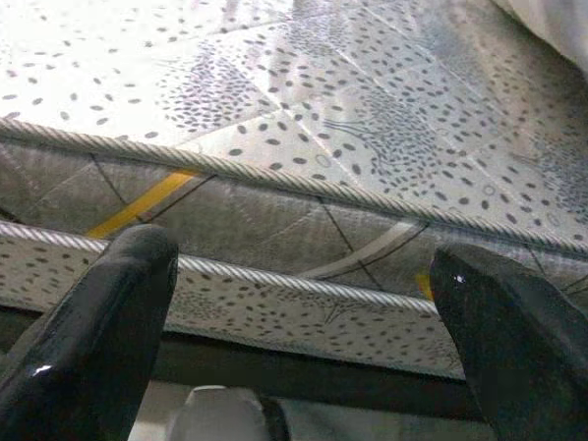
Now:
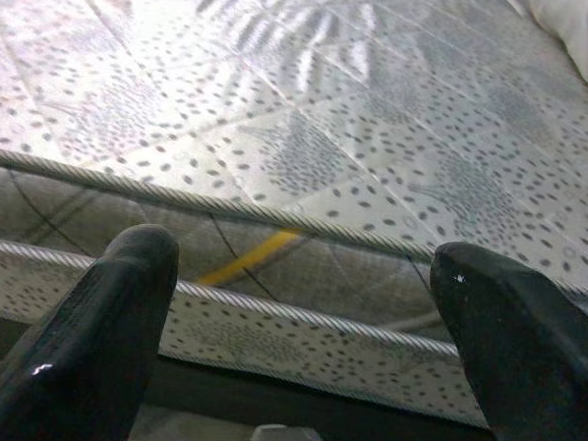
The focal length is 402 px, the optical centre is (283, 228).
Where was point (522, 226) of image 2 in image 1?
[443, 164]
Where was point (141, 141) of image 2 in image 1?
[7, 71]
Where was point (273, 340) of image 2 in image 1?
[188, 296]
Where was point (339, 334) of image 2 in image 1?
[255, 286]
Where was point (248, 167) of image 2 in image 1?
[139, 101]
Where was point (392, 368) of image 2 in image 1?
[316, 319]
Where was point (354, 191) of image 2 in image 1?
[262, 127]
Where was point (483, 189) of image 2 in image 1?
[406, 125]
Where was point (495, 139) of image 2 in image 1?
[424, 76]
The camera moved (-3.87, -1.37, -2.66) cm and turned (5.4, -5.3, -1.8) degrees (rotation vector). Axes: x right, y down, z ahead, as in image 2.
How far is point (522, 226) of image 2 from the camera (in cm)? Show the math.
Match in image 1: (443, 164)
Lens distortion: small
Corrected for the turn = (443, 164) rotated by (-5.4, 5.3, 1.8) degrees = (487, 206)
Disparity in x = 487 - 522 = -35 px
Pixels from centre = 487 - 283 = 204 px
Depth = (focal length * move right - pixels from centre * move ahead) / disparity = (402 * (-3.87) - 204 * (-2.66)) / (-35) = (-1555.74 - (-542.64)) / (-35) = -1013.1 / (-35) = 28.9 cm
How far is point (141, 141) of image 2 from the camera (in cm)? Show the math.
Match in image 1: (7, 71)
Lens distortion: small
Corrected for the turn = (7, 71) rotated by (-5.4, 5.3, 1.8) degrees = (70, 113)
Disparity in x = 70 - 141 = -71 px
Pixels from centre = 70 - 283 = -213 px
Depth = (focal length * move right - pixels from centre * move ahead) / disparity = (402 * (-3.87) - (-213) * (-2.66)) / (-71) = (-1555.74 - 566.58) / (-71) = -2122.32 / (-71) = 29.9 cm
